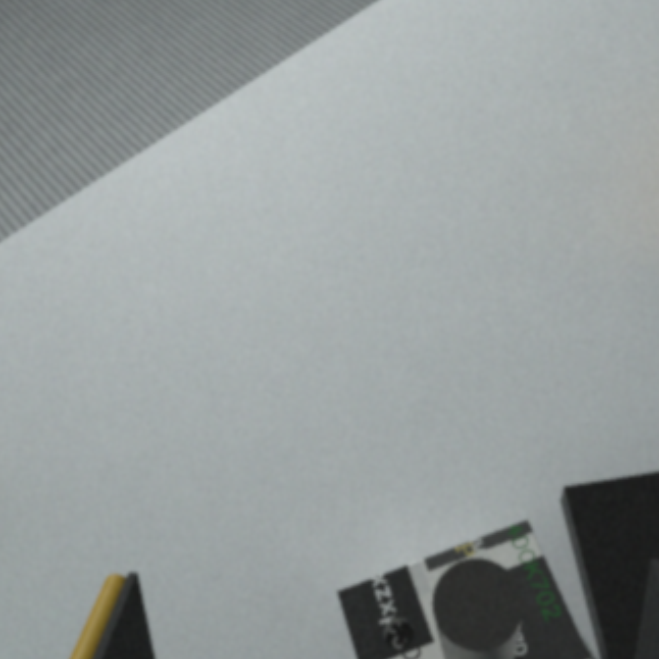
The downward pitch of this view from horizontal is 56 degrees.
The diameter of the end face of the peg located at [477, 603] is 16 mm.
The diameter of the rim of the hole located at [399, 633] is 8 mm.
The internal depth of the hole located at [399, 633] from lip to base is 4 mm.
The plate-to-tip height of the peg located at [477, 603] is 65 mm.
